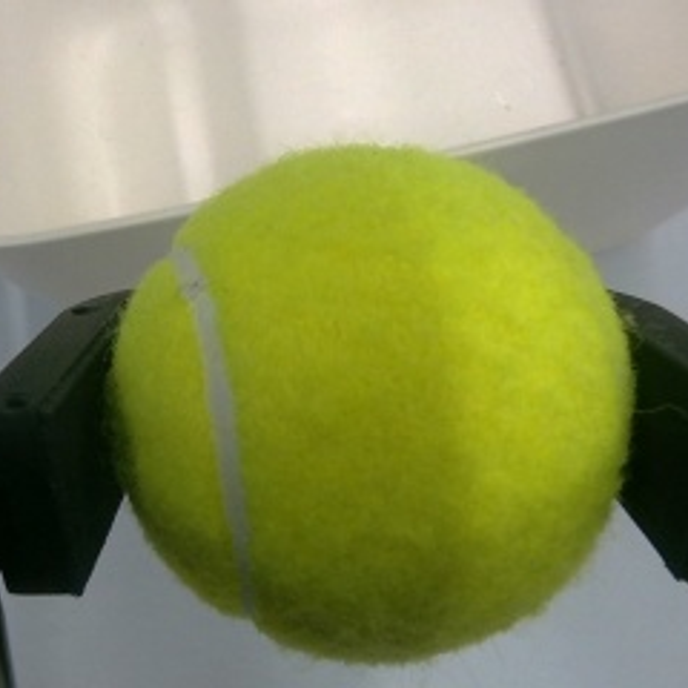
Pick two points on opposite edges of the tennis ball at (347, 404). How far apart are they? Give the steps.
Actual size ≈ 6.5 cm
Edge pixels: (113, 404), (629, 404)
Size in the image = 629 - 113 = 516 px
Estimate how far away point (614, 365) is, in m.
0.077
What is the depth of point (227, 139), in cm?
27.5
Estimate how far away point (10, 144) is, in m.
0.207
